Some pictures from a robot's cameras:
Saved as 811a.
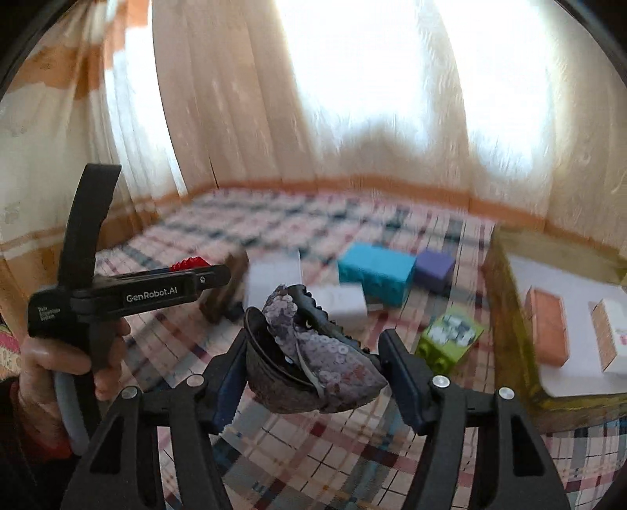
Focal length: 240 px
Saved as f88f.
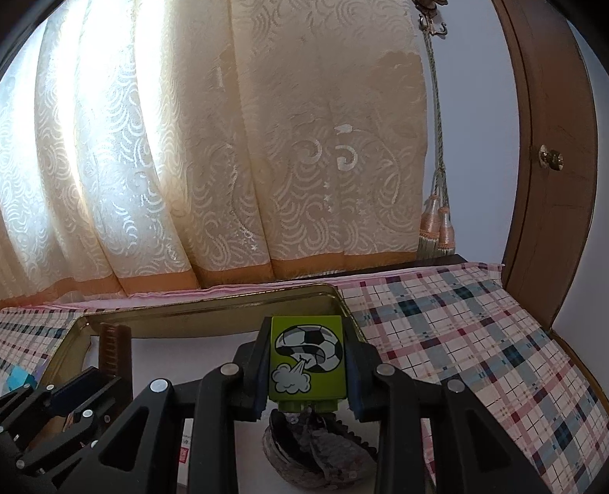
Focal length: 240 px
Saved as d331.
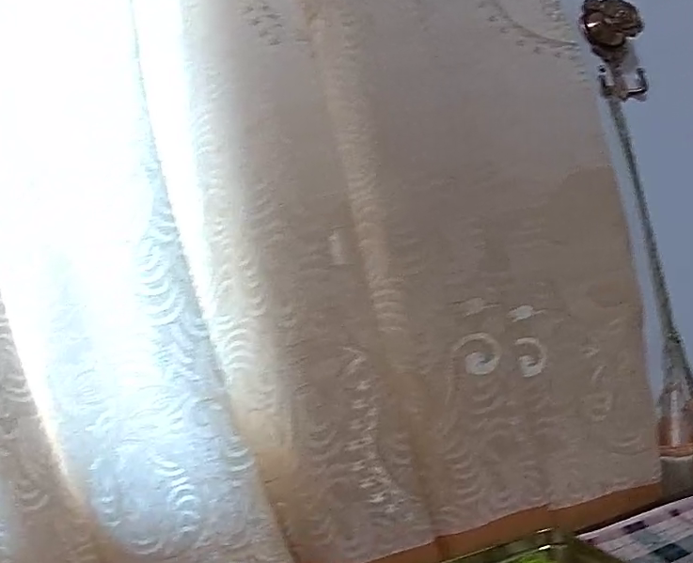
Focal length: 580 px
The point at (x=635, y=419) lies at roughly 16.4 inches from the camera.
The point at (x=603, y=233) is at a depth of 16.4 inches.
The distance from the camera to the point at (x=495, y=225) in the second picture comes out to 15.4 inches.
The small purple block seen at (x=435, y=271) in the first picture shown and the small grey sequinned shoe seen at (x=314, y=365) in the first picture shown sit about 6.3 inches from each other.
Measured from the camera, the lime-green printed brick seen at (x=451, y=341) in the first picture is 5.1 inches away.
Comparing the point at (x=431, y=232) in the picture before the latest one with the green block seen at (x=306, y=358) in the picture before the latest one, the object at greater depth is the point at (x=431, y=232) in the picture before the latest one.
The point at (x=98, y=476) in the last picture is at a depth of 14.6 inches.
